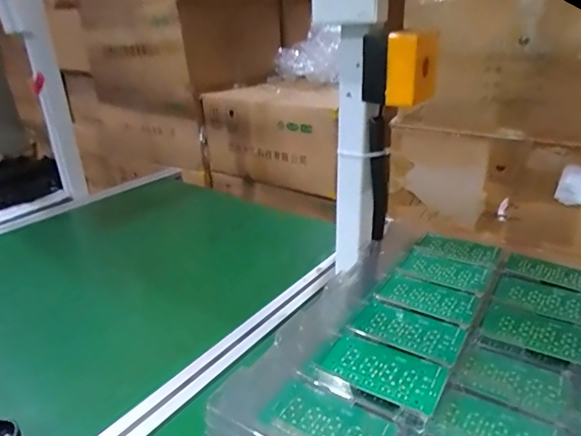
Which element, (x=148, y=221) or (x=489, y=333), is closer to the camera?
(x=489, y=333)

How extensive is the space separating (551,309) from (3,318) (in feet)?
3.101

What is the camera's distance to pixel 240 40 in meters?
1.515

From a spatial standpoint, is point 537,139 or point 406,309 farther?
point 537,139

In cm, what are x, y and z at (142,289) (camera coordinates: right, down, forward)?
(-33.0, 15.9, 96.7)

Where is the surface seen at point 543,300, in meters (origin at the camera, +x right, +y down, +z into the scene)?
(0.292, 0.096, 0.502)

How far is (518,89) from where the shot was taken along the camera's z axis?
87.3 centimetres

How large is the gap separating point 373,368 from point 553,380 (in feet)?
0.552

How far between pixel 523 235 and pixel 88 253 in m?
0.986

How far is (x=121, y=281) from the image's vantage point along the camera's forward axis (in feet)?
3.127

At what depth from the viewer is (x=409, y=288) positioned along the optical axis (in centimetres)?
52.6

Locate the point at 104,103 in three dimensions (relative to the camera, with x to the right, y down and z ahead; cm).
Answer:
(-74.7, -45.9, 174.1)

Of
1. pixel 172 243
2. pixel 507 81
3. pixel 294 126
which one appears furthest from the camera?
pixel 294 126

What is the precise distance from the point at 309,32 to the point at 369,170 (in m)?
1.257

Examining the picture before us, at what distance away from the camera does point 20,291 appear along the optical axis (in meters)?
0.876

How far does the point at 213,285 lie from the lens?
1053 millimetres

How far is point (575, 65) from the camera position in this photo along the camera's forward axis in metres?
0.807

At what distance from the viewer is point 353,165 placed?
0.578 metres

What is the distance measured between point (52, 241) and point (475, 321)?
83.8 centimetres

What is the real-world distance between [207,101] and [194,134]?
181mm

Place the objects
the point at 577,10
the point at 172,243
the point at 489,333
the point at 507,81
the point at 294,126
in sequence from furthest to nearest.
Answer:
the point at 294,126, the point at 172,243, the point at 507,81, the point at 577,10, the point at 489,333

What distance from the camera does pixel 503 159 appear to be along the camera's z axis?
0.956 m

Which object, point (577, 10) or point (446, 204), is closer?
point (577, 10)
